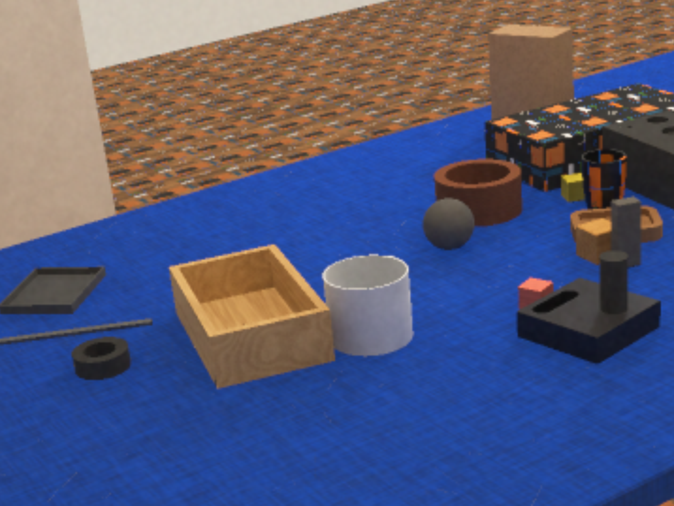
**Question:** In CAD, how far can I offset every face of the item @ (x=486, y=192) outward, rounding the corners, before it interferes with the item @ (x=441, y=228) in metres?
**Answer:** 0.036 m

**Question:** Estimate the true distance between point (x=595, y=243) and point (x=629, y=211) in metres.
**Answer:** 0.051 m

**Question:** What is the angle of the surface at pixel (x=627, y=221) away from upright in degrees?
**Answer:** 0 degrees

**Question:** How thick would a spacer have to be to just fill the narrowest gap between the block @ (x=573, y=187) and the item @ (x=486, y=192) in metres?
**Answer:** 0.054 m

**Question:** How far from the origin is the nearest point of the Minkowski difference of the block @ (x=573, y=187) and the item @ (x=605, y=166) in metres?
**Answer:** 0.019 m

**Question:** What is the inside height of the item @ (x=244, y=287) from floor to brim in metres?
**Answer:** 0.044 m

